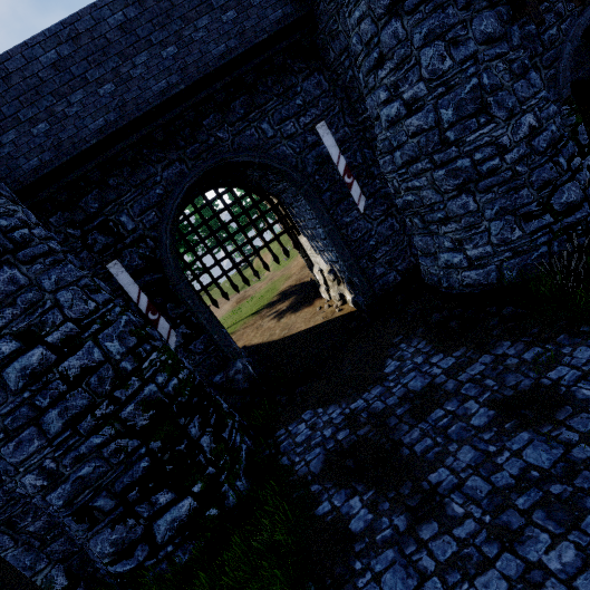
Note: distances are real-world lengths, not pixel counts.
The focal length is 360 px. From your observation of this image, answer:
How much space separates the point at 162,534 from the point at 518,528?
20.6 feet

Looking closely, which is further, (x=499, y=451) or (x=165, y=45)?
(x=165, y=45)

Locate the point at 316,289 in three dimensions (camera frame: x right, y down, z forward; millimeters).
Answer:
(1020, -258, 18149)

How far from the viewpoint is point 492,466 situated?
5596mm

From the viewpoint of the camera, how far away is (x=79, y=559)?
744cm

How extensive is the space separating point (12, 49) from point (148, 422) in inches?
359

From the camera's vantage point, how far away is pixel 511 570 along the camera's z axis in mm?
4393

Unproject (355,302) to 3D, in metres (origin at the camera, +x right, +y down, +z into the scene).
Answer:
(2.16, 0.30, 13.19)

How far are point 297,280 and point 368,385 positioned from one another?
13.0 metres

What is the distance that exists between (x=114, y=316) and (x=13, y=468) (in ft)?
10.9

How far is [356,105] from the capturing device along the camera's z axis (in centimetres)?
1116

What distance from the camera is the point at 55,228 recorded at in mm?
9240

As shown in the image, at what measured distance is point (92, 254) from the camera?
9613mm

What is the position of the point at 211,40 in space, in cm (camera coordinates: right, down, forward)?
(-223, -667, 947)

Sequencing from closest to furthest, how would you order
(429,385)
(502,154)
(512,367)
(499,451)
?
(499,451), (512,367), (429,385), (502,154)

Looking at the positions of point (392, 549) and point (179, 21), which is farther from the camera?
point (179, 21)

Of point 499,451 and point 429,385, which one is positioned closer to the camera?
point 499,451

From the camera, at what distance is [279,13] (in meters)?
9.94

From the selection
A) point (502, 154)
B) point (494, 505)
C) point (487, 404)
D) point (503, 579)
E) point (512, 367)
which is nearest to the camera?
point (503, 579)

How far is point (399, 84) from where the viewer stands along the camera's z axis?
866cm

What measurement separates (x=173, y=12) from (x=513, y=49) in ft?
26.6

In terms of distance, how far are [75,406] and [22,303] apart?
2.10 metres

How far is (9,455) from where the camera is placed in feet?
20.1
